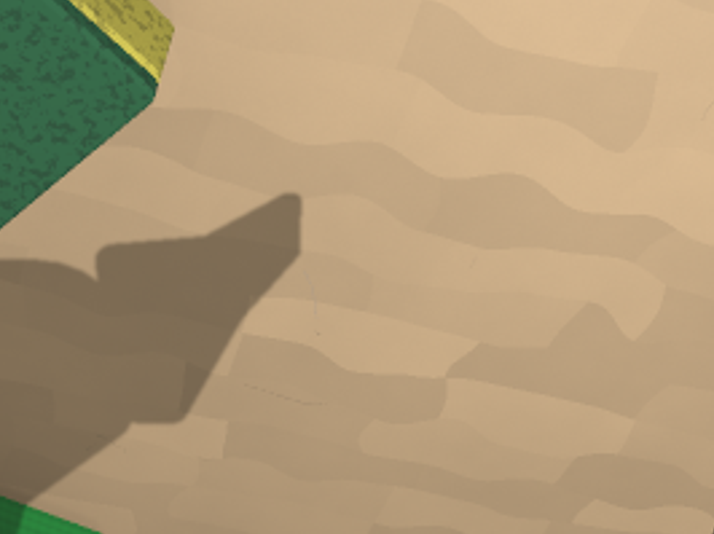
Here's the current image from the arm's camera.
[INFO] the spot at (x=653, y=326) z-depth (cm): 26.9
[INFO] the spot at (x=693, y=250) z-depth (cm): 25.1
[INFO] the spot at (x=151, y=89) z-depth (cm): 18.3
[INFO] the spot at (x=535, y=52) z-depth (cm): 21.2
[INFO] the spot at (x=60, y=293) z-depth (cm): 25.9
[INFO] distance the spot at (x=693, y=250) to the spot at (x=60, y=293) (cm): 16.9
